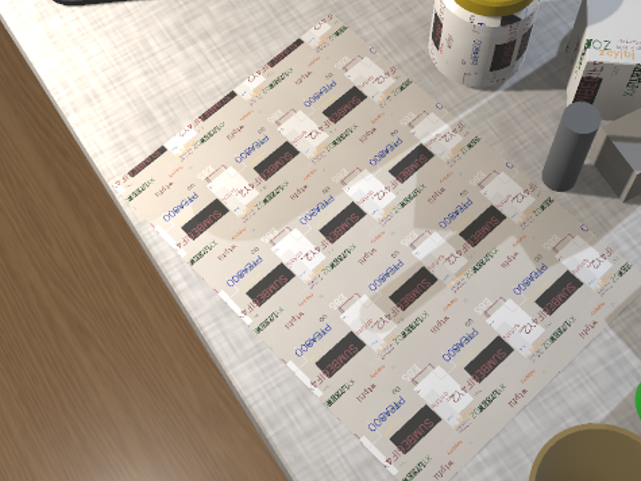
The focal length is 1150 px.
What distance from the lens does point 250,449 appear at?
1.342 meters

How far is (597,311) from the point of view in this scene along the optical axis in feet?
2.450

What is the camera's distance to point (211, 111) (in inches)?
31.91

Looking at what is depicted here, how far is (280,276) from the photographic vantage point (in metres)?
0.756

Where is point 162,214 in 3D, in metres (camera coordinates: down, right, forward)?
(-0.018, -0.107, 0.776)

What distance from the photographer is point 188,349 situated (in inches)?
54.87

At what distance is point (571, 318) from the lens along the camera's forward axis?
29.32 inches

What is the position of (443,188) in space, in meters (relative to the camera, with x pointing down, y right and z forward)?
(-0.035, 0.083, 0.784)

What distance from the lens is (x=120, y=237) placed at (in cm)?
145.7

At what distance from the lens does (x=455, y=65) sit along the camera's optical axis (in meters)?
0.797

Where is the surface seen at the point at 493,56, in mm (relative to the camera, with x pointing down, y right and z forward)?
(-124, 116, 778)

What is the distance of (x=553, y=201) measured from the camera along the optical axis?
0.780 meters
